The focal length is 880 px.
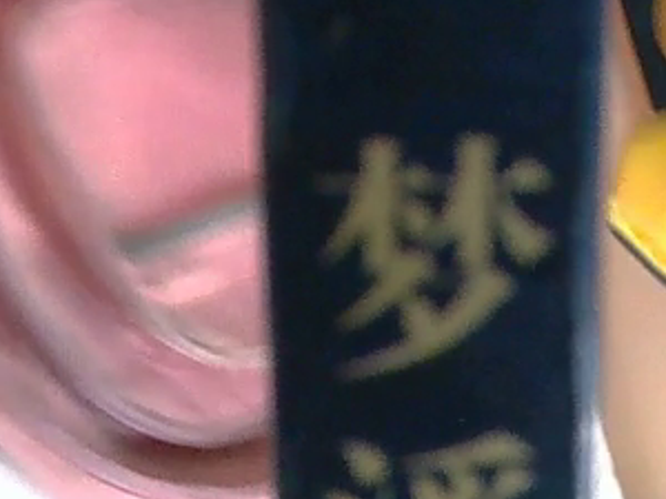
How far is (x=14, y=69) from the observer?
28.4 centimetres

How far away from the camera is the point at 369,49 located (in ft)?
0.140

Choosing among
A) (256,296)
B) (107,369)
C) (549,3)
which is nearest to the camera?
(549,3)

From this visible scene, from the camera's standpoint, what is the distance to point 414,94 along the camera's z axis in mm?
43

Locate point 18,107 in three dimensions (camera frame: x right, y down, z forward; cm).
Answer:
(-9.7, -4.4, 28.3)

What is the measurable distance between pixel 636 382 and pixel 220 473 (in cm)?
57.8

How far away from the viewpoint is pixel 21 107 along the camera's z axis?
0.284m

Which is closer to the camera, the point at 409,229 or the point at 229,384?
the point at 409,229

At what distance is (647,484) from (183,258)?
62.8cm

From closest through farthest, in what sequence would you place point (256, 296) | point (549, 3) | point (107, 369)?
point (549, 3) < point (107, 369) < point (256, 296)

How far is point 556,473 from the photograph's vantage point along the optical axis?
4.4 centimetres

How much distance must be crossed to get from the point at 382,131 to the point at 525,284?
10mm

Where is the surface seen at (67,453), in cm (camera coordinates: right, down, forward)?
(-8.2, 6.4, 28.1)

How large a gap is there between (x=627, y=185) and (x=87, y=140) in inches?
6.84

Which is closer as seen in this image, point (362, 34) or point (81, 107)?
point (362, 34)

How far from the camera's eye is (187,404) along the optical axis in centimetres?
30.0

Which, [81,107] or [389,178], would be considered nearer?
[389,178]

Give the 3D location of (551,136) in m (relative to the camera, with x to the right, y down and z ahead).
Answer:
(0.011, -0.006, 0.042)

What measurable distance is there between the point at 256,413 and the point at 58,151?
0.370 feet

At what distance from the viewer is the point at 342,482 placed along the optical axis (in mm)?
45

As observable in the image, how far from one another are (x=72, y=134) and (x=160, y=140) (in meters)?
0.036

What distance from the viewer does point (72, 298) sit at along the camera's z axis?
284mm

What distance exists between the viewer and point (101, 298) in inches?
11.39
